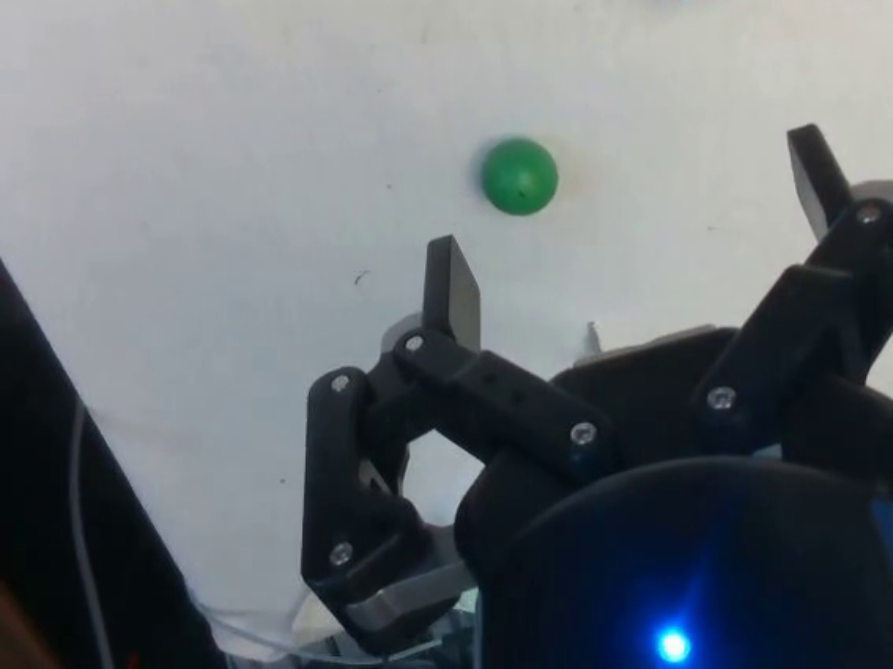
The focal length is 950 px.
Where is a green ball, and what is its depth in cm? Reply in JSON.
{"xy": [520, 175], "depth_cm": 53.4}
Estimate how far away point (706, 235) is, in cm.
59.9
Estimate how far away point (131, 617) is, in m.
0.936
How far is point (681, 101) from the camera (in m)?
0.542
